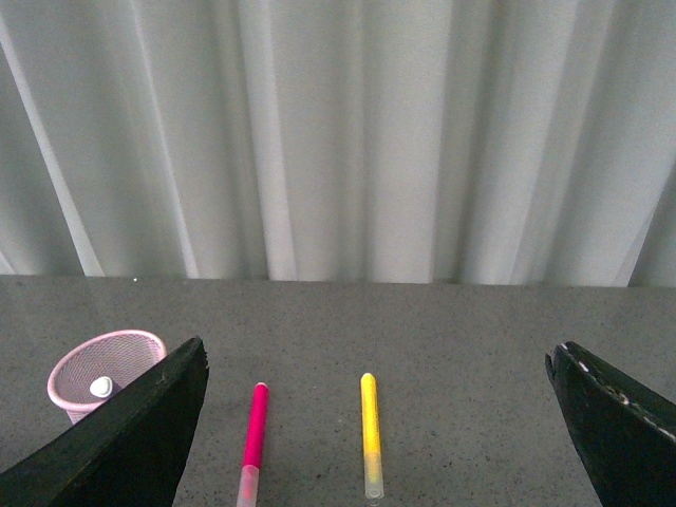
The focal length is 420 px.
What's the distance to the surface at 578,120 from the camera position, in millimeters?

Approximately 538 mm

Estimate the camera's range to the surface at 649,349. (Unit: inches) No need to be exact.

Approximately 20 in

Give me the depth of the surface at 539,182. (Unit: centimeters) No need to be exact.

Approximately 55 cm

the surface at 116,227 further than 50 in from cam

No

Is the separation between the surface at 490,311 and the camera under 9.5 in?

No

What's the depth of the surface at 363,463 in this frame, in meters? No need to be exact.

Approximately 0.38 m

